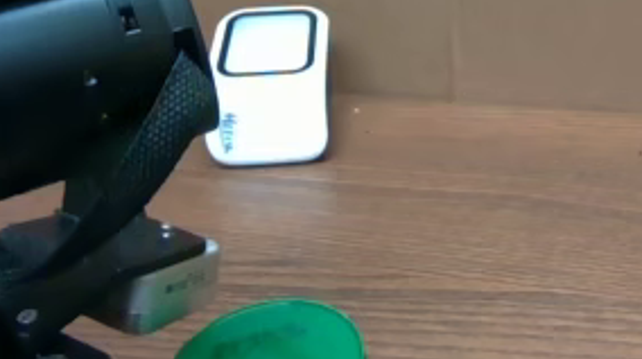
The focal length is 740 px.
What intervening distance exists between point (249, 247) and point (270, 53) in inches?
6.72

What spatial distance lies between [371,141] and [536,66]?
156 millimetres

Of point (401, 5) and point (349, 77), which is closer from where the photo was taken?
point (401, 5)

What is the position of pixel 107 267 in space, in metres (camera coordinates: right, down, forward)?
(-0.061, 0.025, 0.236)

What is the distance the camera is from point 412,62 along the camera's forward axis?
0.648 metres

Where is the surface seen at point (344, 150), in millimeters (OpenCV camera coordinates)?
(20, -23, 582)

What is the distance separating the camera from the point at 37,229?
0.224 m

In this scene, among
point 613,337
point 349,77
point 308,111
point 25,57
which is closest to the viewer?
point 25,57

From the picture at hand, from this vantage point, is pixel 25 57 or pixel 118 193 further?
pixel 118 193

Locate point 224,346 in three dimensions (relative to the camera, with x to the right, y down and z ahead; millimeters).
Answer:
(-31, 57, 271)

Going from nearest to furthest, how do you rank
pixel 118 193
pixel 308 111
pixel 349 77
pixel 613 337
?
pixel 118 193 → pixel 613 337 → pixel 308 111 → pixel 349 77

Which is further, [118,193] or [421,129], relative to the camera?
[421,129]

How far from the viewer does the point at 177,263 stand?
0.248 meters

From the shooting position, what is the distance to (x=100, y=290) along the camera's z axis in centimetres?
23.5

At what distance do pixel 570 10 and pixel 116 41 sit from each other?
47.0 centimetres

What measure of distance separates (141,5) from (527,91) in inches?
19.12

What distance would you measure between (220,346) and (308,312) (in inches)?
1.26

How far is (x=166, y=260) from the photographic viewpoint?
0.805 ft

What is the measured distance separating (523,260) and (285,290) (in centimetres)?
13.8

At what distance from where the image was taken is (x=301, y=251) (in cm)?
46.5

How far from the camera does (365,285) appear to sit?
42.6 centimetres

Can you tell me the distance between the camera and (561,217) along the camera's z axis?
18.08 inches

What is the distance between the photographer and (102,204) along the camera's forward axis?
0.202 meters
